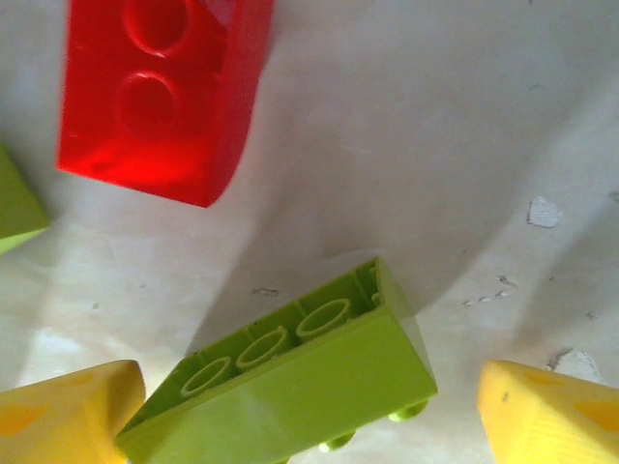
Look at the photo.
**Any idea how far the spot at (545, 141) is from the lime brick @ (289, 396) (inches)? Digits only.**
3.1

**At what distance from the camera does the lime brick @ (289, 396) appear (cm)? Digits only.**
7.7

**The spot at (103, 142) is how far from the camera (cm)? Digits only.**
7.4

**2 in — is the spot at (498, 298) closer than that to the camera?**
no

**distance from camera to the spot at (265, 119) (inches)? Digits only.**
3.6

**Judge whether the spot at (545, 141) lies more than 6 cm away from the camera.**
yes

